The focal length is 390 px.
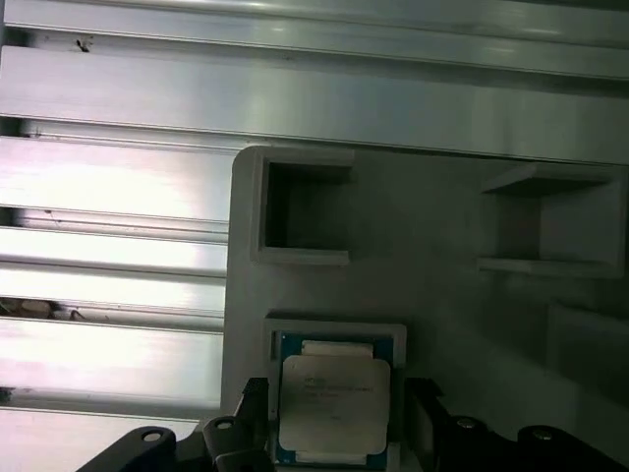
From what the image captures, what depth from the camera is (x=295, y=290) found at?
165 mm

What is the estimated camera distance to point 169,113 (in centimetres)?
17.1

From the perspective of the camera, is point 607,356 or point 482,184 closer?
point 607,356

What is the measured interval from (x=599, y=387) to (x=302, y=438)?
11.4 centimetres

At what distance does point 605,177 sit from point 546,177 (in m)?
0.019

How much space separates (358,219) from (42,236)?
13.9 centimetres

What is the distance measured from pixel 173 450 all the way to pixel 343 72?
0.157 metres

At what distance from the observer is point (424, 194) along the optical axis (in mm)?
166

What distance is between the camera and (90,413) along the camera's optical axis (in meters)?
0.171

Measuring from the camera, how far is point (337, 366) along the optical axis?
5.99 inches

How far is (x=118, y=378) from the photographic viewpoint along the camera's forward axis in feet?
0.562

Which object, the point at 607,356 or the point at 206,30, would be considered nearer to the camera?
the point at 607,356

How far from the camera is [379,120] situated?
172 millimetres

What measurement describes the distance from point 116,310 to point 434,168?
15.3 cm

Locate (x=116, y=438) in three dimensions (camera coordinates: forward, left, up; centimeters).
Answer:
(17.1, 8.7, -8.7)

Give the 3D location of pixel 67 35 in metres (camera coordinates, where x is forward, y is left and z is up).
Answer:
(0.172, 0.110, 0.092)

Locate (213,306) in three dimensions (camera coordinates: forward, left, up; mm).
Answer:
(171, 44, -28)

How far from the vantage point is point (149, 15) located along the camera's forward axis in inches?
6.72

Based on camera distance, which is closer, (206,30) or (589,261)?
(589,261)

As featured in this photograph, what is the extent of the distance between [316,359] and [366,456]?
4.4cm

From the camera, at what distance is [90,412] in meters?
0.171
